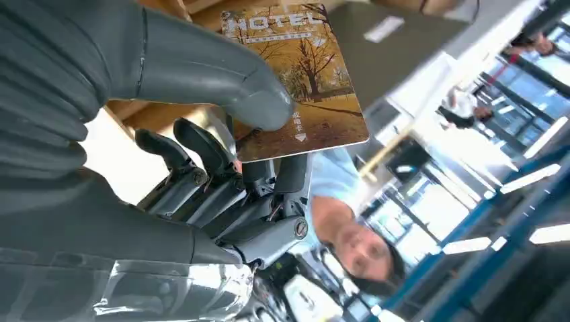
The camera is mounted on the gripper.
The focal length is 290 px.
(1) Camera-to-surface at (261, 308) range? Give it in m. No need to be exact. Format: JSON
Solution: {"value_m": 2.0}
